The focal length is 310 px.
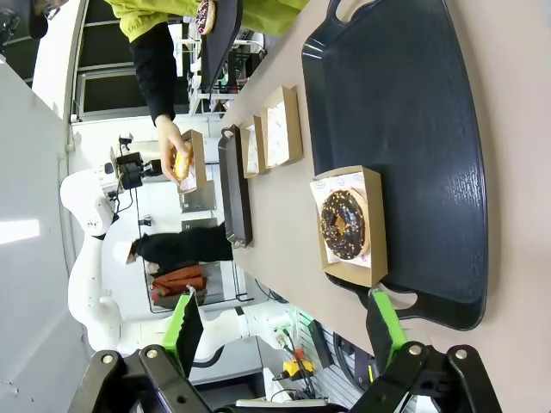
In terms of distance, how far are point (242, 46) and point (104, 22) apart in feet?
9.46

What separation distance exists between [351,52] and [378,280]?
306mm

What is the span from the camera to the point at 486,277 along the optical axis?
0.22 metres

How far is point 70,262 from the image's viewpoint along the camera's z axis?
356.9 centimetres

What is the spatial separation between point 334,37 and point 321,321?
0.49 meters

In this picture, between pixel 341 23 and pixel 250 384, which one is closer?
pixel 341 23

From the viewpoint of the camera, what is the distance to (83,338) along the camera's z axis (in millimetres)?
3494

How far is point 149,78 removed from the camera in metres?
0.65

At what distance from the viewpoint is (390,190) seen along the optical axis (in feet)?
1.17

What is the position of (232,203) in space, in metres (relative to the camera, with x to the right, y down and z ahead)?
(-0.157, -0.036, 1.100)

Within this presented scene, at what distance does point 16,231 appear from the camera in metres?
2.34

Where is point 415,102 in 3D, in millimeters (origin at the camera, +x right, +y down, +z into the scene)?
(148, -118, 296)

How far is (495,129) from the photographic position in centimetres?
21.6

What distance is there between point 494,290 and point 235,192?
89.5cm

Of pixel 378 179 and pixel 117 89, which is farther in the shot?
pixel 117 89

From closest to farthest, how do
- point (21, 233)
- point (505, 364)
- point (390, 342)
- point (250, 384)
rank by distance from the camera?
point (390, 342), point (505, 364), point (21, 233), point (250, 384)

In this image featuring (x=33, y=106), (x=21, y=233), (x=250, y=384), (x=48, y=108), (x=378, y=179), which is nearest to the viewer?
(x=378, y=179)

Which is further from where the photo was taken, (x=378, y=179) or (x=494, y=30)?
(x=378, y=179)

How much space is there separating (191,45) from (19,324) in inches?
135.75

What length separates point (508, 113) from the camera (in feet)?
0.66

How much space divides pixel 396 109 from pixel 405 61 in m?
0.06

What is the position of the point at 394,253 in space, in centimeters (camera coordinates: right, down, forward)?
(14.4, 4.8, 35.9)

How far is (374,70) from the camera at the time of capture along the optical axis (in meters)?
0.35
